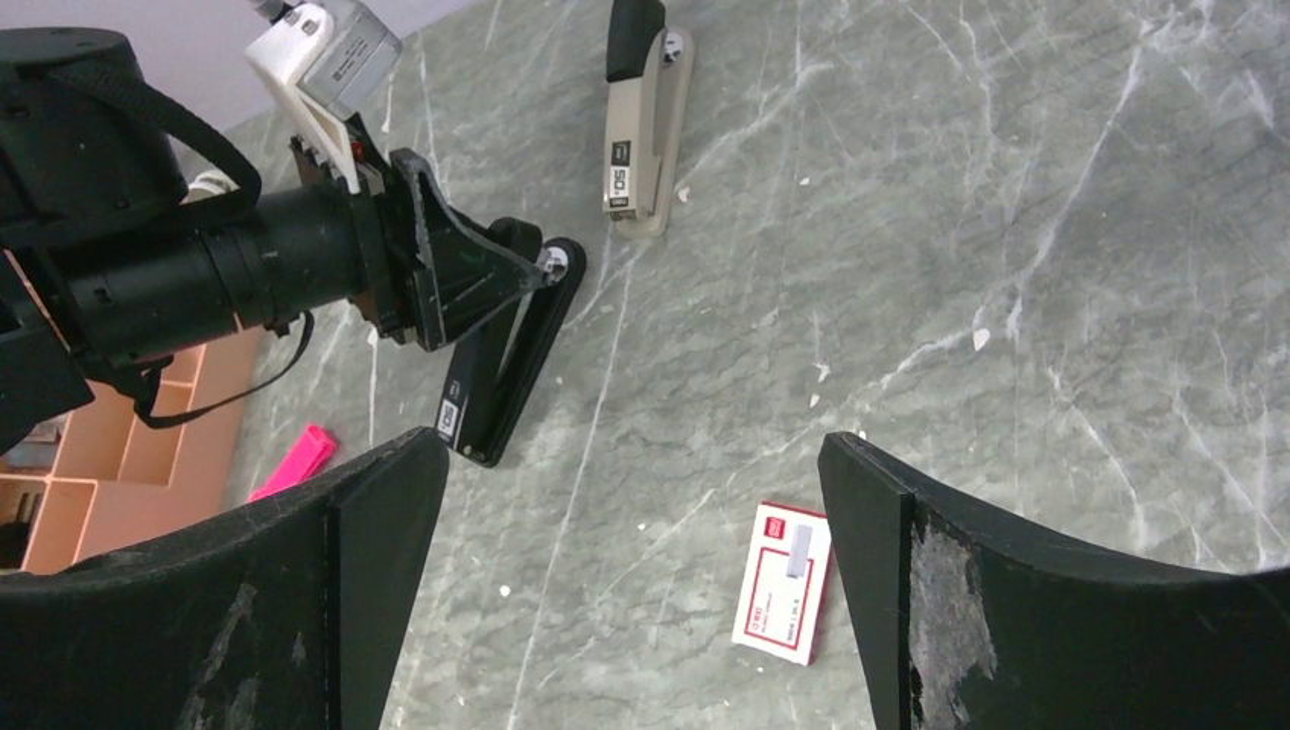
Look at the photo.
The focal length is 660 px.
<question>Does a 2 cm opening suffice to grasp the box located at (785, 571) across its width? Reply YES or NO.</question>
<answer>NO</answer>
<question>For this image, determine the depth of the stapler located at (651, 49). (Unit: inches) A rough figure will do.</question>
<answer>around 16 in</answer>
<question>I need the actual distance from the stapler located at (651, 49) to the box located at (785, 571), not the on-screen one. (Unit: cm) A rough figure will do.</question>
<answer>around 31 cm</answer>
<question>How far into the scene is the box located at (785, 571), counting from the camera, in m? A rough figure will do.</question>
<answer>around 0.32 m</answer>
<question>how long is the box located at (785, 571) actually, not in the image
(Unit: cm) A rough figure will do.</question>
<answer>around 7 cm</answer>
